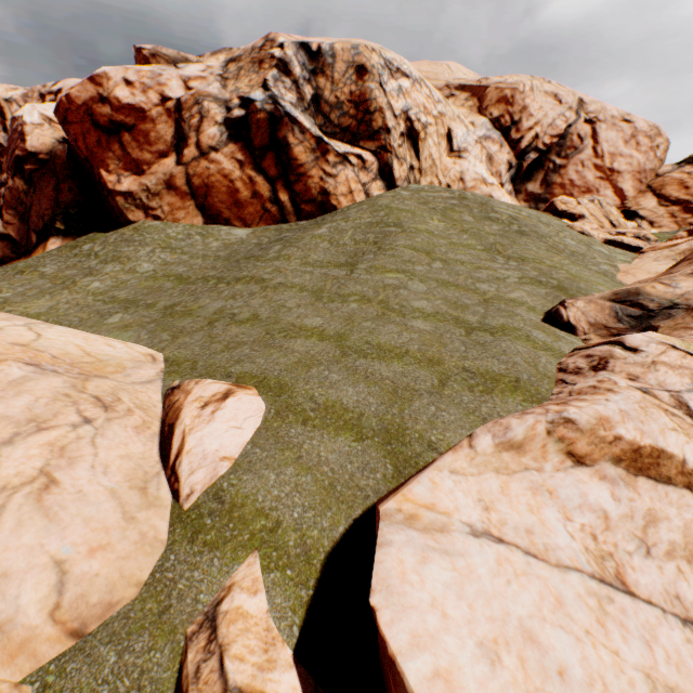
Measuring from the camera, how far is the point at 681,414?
24.1 feet

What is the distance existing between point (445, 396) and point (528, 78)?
190 feet

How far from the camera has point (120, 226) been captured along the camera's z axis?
27.2 m

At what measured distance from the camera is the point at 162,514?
605 centimetres

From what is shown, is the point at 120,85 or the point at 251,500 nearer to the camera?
the point at 251,500

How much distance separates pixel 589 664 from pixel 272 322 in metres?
11.3

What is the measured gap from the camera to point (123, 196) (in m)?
26.5

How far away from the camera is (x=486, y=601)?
4105mm

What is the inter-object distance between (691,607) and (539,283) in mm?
13344

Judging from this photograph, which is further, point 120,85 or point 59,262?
point 120,85

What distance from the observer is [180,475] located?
669 cm

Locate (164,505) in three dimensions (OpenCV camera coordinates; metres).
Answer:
(-3.29, 2.86, 6.25)

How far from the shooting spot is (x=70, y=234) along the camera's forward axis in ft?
97.3

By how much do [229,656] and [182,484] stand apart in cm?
320

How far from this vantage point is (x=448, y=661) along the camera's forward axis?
137 inches

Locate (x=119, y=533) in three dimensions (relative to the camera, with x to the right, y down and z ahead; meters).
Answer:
(-3.60, 2.96, 5.50)

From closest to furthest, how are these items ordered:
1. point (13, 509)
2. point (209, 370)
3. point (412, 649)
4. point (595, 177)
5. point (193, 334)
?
point (412, 649)
point (13, 509)
point (209, 370)
point (193, 334)
point (595, 177)

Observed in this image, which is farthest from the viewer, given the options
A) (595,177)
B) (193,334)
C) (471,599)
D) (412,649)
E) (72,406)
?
(595,177)

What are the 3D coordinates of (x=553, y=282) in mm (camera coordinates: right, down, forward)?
(9575, -2975, 16000)

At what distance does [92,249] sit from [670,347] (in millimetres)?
31269

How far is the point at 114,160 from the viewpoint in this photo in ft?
89.0

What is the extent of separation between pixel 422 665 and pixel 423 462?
364 cm

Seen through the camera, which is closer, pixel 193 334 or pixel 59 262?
pixel 193 334
